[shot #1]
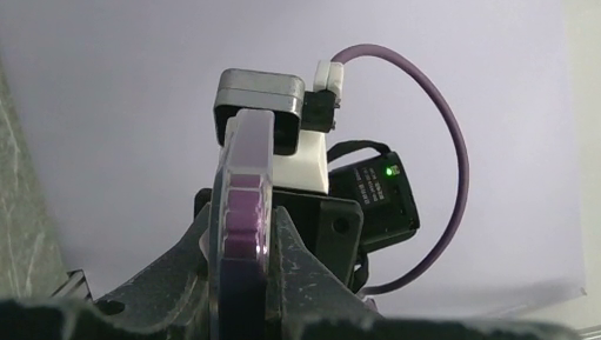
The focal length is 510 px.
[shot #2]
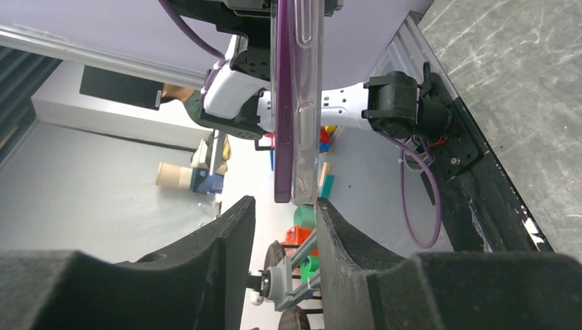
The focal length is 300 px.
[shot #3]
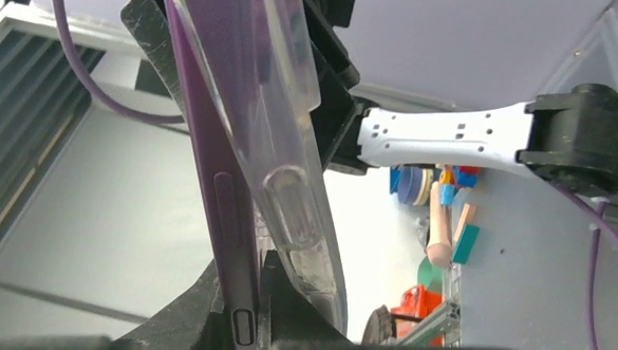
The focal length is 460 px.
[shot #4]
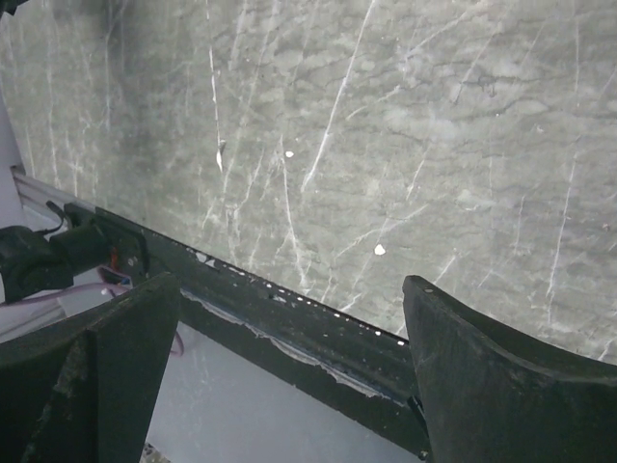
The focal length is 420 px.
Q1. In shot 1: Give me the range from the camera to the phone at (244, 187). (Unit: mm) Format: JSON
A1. {"estimate_mm": 100}

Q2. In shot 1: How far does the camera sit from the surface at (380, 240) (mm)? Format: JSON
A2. {"estimate_mm": 344}

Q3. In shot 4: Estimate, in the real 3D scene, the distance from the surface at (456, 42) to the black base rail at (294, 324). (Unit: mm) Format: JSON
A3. {"estimate_mm": 286}

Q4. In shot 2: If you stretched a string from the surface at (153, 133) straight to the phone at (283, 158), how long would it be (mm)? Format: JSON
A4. {"estimate_mm": 3414}

